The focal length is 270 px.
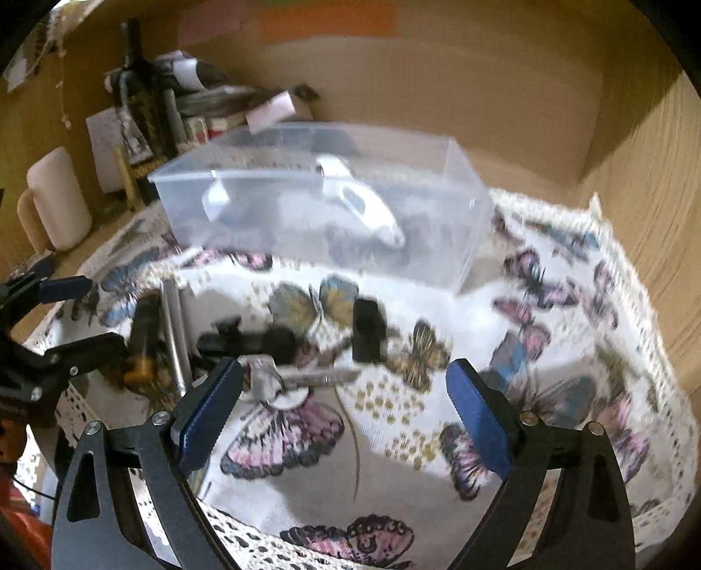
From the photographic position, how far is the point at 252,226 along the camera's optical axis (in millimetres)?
187

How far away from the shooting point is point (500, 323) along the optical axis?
16.5 cm

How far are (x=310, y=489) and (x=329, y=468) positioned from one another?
14 mm

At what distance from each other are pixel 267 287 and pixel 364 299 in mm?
68

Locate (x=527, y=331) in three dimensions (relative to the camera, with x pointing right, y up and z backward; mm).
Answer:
(131, -29, -160)

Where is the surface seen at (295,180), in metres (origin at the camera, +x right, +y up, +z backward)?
(-0.030, 0.067, -0.152)

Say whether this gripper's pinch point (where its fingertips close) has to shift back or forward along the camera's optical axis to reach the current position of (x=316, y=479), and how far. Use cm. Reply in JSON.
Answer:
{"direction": "back", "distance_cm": 2.7}

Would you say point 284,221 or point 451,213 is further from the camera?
point 284,221

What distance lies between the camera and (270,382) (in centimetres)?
13.1

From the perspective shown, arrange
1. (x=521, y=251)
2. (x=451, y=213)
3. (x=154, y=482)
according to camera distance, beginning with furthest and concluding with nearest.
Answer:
(x=521, y=251) > (x=451, y=213) > (x=154, y=482)

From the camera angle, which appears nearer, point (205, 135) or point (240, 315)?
point (240, 315)

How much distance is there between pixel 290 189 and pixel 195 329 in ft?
0.358

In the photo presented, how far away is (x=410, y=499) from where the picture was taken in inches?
3.71

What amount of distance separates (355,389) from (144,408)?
12.5 cm

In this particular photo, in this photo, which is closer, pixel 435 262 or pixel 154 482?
pixel 154 482

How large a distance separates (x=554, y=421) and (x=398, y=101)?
392 millimetres

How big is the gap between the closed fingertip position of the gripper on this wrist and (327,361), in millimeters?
21

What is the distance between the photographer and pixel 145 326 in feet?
0.477

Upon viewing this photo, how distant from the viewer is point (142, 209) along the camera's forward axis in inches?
11.69

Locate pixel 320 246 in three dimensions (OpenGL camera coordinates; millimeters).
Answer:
(-16, 32, -188)

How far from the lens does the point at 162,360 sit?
13.9 cm

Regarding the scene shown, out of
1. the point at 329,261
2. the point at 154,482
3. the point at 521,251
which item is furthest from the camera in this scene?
the point at 521,251

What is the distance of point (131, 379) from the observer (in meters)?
0.121

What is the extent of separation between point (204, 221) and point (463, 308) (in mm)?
206

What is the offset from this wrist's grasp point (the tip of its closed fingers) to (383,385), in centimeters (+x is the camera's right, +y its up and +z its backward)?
(2.0, -1.4, -0.9)

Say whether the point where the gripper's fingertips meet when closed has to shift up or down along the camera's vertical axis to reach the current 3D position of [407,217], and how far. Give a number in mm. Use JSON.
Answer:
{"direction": "up", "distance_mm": 80}

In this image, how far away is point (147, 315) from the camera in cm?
15.2
